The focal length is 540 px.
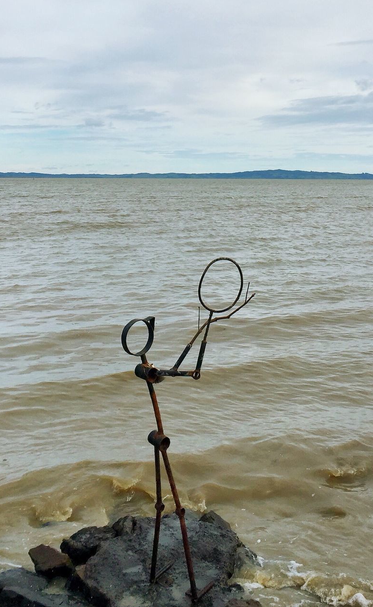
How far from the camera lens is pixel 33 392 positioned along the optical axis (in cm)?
589

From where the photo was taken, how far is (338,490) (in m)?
4.20

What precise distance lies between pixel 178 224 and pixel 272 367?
66.6 feet

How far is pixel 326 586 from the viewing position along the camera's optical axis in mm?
3116

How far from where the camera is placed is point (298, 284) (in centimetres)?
1211

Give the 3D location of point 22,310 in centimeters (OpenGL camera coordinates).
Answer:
(-286, -12, -937)

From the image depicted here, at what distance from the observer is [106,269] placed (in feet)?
44.8

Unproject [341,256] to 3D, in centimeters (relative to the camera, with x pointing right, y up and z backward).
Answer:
(478, 146, -1663)

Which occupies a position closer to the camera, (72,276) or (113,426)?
(113,426)

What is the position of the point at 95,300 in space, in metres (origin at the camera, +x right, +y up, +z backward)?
(-1.71, 0.06, -10.13)

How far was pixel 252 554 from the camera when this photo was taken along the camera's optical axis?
3337 millimetres

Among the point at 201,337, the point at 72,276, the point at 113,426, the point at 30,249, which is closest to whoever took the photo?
the point at 113,426

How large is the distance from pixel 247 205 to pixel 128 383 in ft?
132

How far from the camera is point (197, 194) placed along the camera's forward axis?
2617 inches

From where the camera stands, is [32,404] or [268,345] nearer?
[32,404]

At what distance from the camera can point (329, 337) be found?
8.01m

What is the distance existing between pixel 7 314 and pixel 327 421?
589 cm

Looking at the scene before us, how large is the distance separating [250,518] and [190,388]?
241cm

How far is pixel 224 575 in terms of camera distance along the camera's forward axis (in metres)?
2.96

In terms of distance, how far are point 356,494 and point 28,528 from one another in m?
2.43

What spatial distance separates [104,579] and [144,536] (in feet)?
1.40

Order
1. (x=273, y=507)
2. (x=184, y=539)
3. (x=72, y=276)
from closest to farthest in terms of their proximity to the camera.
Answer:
(x=184, y=539)
(x=273, y=507)
(x=72, y=276)

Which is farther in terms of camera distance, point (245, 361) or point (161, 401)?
point (245, 361)
